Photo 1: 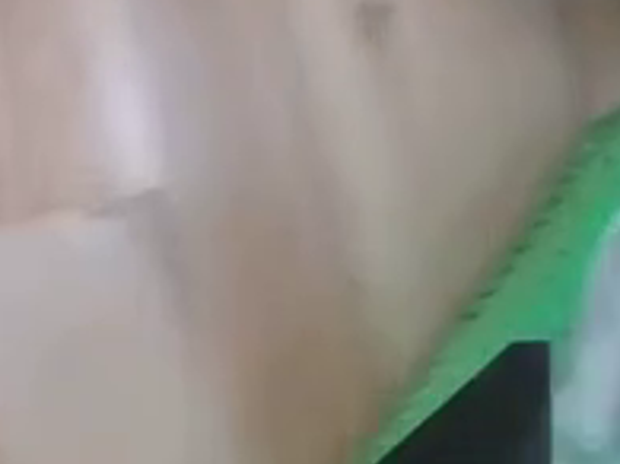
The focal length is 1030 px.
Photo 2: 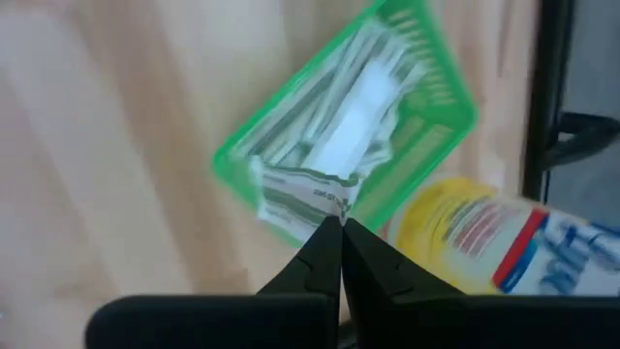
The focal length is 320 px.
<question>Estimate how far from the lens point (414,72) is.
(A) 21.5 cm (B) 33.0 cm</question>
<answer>(A) 21.5 cm</answer>
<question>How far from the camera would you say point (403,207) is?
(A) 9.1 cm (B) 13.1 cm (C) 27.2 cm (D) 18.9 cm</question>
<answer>(C) 27.2 cm</answer>
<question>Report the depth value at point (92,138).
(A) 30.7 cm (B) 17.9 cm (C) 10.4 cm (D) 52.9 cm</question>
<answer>(B) 17.9 cm</answer>
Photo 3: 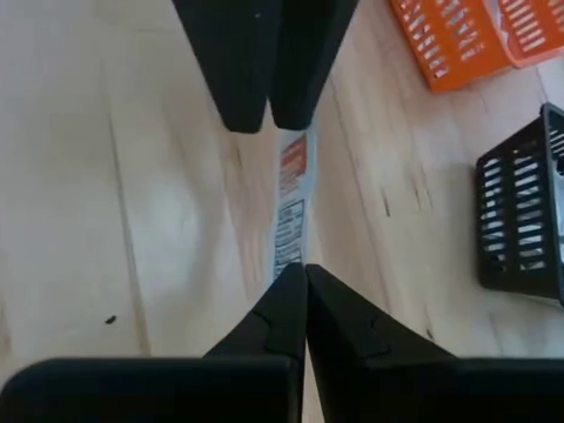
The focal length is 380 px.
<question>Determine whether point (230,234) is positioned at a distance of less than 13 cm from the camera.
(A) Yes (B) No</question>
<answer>(B) No</answer>
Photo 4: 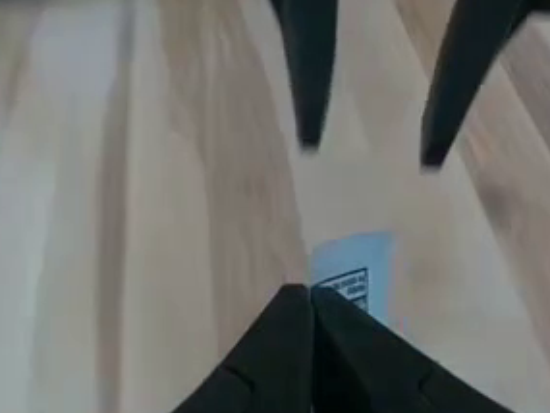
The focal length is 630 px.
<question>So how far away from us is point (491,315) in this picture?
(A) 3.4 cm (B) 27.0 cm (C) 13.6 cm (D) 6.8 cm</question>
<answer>(B) 27.0 cm</answer>
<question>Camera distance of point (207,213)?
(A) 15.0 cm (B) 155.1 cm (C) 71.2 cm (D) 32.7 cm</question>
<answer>(D) 32.7 cm</answer>
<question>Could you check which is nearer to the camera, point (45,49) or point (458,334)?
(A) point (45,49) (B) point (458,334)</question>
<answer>(B) point (458,334)</answer>
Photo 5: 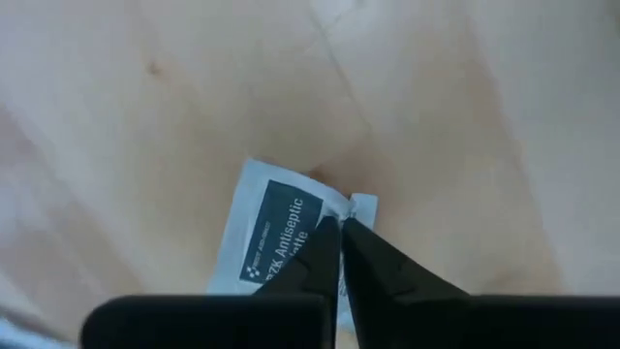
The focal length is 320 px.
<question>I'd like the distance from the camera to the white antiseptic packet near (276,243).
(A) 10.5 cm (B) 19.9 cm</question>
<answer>(A) 10.5 cm</answer>
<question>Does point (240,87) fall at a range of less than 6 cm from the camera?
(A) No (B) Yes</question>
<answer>(A) No</answer>
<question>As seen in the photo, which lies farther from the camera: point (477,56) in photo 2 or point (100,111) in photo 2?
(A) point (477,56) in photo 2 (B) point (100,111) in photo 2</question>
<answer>(A) point (477,56) in photo 2</answer>
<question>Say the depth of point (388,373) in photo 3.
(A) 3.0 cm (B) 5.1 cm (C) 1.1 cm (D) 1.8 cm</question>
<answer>(B) 5.1 cm</answer>
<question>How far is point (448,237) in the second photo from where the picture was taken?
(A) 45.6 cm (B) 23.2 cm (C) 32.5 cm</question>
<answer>(B) 23.2 cm</answer>
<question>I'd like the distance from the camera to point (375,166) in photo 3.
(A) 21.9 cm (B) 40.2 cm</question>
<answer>(A) 21.9 cm</answer>
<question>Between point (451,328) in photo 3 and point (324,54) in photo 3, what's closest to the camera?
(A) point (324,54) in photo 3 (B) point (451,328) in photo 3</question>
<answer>(A) point (324,54) in photo 3</answer>
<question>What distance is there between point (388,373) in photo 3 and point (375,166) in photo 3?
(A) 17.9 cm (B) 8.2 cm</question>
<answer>(A) 17.9 cm</answer>
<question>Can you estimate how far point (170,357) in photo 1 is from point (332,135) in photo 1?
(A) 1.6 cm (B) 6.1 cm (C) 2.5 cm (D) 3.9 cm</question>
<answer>(B) 6.1 cm</answer>
